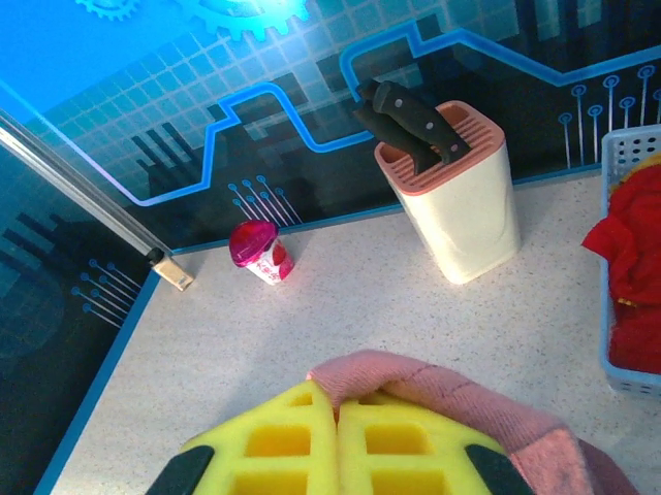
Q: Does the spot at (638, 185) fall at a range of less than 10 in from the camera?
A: No.
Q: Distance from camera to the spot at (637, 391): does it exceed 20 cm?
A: Yes.
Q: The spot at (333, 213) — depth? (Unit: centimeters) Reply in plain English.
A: The range from the camera to the spot at (333, 213) is 82.3 cm.
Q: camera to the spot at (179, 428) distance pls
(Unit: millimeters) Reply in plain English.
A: Looking through the camera, the spot at (179, 428) is about 662 mm away.
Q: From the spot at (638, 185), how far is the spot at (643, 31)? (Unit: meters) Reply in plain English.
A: A string stretched from the spot at (638, 185) to the spot at (643, 31) would measure 0.182 m.
